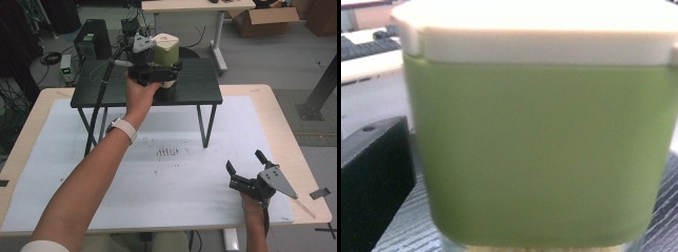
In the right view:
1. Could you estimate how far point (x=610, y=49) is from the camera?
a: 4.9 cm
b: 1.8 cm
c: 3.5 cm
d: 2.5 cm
a
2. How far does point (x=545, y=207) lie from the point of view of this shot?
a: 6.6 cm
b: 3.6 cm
a
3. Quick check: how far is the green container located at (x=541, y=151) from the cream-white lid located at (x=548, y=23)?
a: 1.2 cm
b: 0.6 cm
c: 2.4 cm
c
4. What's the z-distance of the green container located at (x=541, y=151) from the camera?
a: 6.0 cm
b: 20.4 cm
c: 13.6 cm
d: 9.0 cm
a
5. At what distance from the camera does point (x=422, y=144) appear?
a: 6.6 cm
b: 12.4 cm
a
